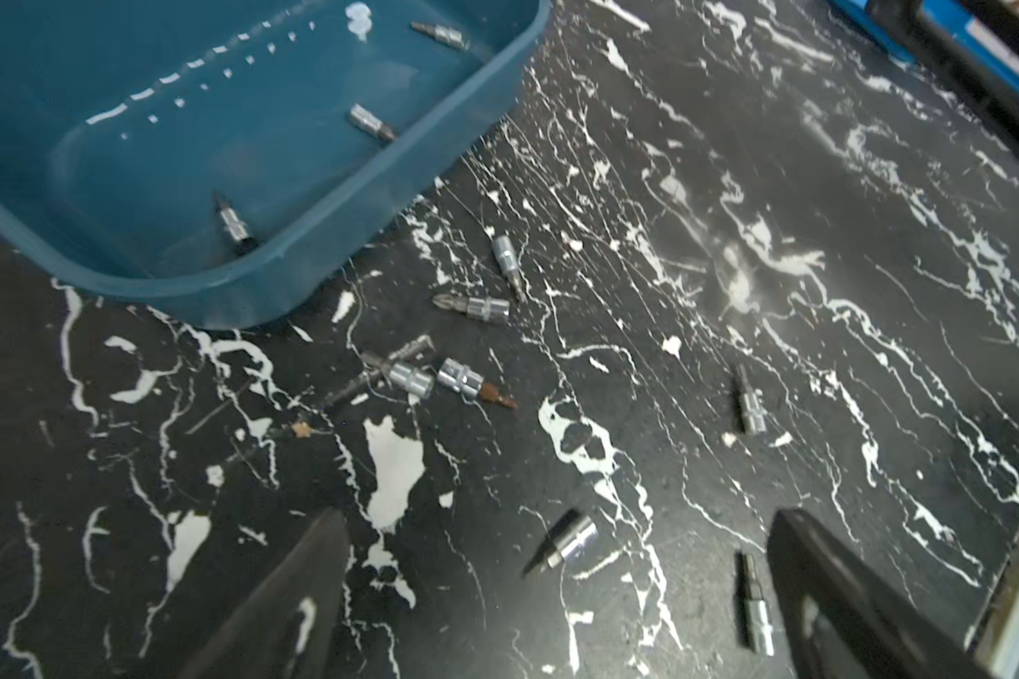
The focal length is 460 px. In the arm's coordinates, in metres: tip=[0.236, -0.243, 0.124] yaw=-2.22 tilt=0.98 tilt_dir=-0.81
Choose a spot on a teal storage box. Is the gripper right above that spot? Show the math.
Teal storage box: pixel (154, 66)
Where the gripper would land: (499, 537)
Gap right in the picture ≈ -0.190 m
Gap up in the picture ≈ 0.200 m
Picture right, in the arm's axes = (cos(yaw), sin(yaw)) = (cos(-2.22), sin(-2.22)) = (-0.605, -0.797)
Picture up, in the arm's axes = (-sin(yaw), cos(yaw)) = (0.797, -0.605)
Move = gap right · picture right + gap up · picture up = -0.190 · (-0.605, -0.797) + 0.200 · (0.797, -0.605) = (0.274, 0.030) m
Goal = tip + move = (0.236, -0.243) + (0.274, 0.030) = (0.510, -0.213) m
Distance to move = √(0.274² + 0.030²) = 0.276 m
Lined up (within 0.02 m)? 0.276 ≥ 0.02, so no
